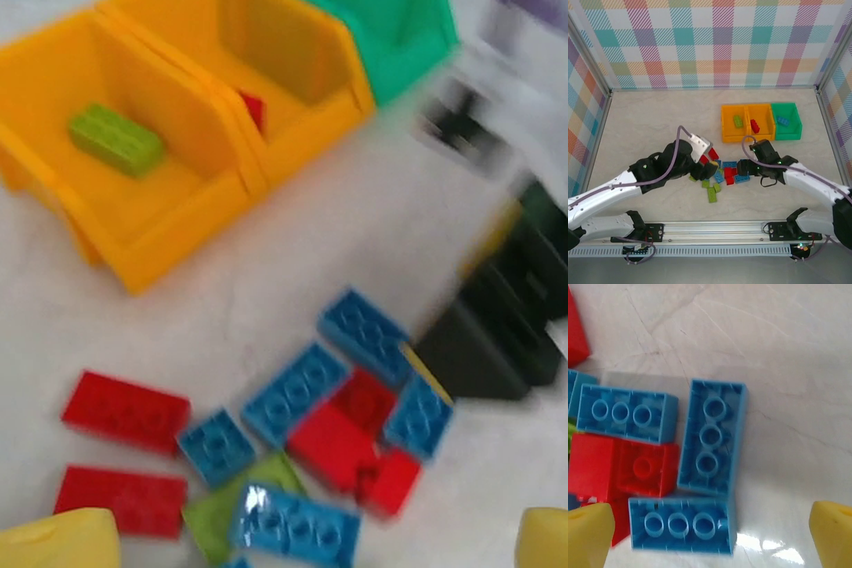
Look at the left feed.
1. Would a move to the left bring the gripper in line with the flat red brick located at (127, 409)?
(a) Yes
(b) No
(a)
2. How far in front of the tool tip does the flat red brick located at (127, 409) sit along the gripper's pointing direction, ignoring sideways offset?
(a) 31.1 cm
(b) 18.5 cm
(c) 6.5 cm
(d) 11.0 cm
(b)
